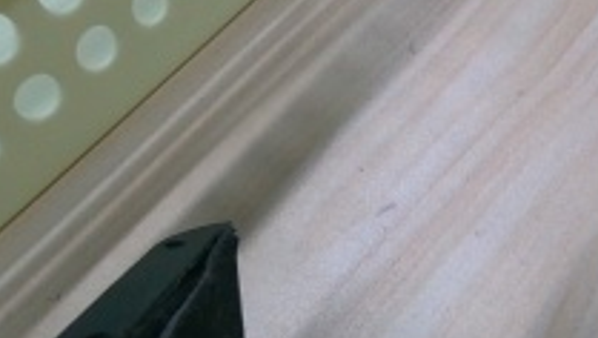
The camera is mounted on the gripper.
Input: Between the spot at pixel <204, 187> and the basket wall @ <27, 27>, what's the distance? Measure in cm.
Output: 4.4 cm
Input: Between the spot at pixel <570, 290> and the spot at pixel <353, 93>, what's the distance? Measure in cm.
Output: 6.8 cm
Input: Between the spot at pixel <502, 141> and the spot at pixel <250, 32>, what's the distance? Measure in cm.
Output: 7.0 cm
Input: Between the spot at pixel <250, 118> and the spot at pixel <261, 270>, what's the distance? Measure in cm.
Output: 3.9 cm
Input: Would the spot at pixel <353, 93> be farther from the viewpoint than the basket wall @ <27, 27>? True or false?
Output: true
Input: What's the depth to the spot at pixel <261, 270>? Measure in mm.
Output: 129 mm
